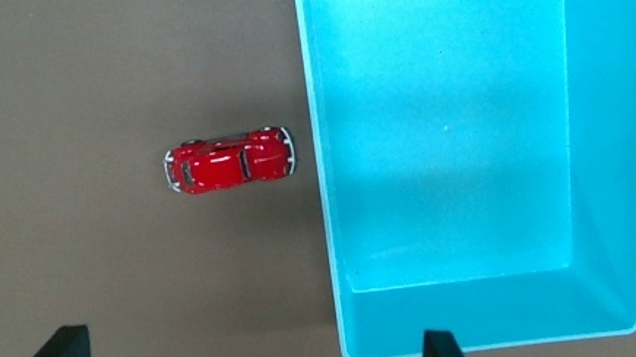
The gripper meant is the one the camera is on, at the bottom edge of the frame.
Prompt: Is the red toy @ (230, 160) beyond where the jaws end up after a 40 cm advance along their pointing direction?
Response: No

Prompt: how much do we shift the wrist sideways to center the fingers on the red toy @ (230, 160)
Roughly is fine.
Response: Best guess: 0.04 m to the left.

